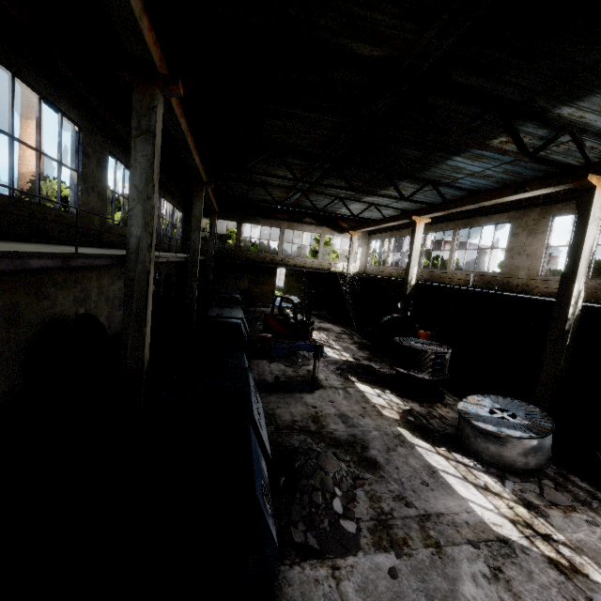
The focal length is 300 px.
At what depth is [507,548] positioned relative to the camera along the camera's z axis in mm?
4992

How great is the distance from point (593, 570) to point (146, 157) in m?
10.9

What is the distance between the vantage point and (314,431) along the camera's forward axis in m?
7.88

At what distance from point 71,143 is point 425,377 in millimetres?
13567

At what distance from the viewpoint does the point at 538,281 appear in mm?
13367

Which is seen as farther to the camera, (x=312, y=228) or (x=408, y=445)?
(x=312, y=228)

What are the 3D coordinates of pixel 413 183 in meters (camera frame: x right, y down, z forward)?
(6.47, -6.68, 17.17)

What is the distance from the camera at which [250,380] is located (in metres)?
6.14

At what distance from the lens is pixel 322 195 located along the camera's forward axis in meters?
23.0

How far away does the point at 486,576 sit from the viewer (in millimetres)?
4484

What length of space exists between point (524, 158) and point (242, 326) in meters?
10.9

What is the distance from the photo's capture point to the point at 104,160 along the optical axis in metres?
10.7

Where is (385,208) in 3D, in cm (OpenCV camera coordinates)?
(681, -741, 2408)

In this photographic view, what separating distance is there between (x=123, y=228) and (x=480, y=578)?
15.3 metres

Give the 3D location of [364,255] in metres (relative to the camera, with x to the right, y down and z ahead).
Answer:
(6.71, -4.65, 31.33)

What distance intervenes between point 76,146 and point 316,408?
10.8 m

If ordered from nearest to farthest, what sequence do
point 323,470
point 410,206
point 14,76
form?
point 323,470, point 14,76, point 410,206

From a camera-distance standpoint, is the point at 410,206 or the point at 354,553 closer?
the point at 354,553

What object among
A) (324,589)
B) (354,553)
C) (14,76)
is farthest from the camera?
(14,76)

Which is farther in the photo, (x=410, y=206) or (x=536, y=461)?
(x=410, y=206)

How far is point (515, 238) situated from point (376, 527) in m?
15.0

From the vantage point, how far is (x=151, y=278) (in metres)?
6.94

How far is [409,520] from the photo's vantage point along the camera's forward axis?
17.5ft
